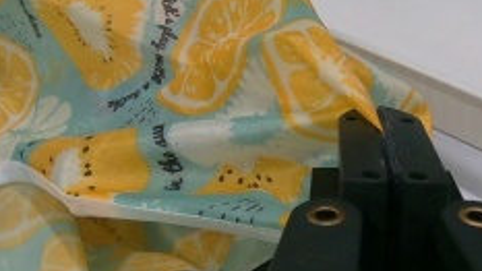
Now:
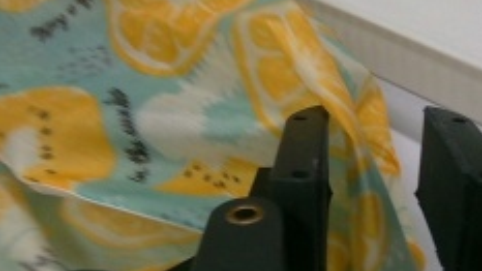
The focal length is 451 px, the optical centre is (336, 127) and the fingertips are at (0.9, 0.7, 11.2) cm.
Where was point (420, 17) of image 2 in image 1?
[459, 62]
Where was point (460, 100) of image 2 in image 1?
out of view
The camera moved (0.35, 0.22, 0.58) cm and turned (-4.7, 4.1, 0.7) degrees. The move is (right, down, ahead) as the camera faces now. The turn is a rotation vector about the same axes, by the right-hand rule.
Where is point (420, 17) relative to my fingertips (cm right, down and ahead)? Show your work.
Same point in image 1: (459, 62)
Lens distortion: small
Corrected for the turn = (459, 62) rotated by (4.7, -4.1, -0.7) degrees = (426, 24)
Disparity in y = 24 - 17 = 7 px, too small to triangulate
Depth by eye: about 24.4 cm
Right of the camera = (x - centre x) * depth / focal length = (420 - 336) * 24.4 / 451 = 4.5 cm
Down from the camera = (y - centre y) * depth / focal length = (17 - 127) * 24.4 / 451 = -6.0 cm
Offset = (right, down, depth) - fingertips = (4.5, -6.0, 24.4) - (0.9, 0.7, 11.2) = (3.6, -6.7, 13.2) cm
Would the fingertips close on that exact spot? no
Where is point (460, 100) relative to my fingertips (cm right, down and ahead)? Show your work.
Same point in image 1: out of view, so can't triangulate
Depth by eye: about 19.1 cm
Right of the camera = (x - centre x) * depth / focal length = (460 - 336) * 19.1 / 451 = 5.3 cm
Down from the camera = (y - centre y) * depth / focal length = (100 - 127) * 19.1 / 451 = -1.1 cm
Offset = (right, down, depth) - fingertips = (5.3, -1.1, 19.1) - (0.9, 0.7, 11.2) = (4.4, -1.8, 7.9) cm
Would the fingertips close on that exact spot? no
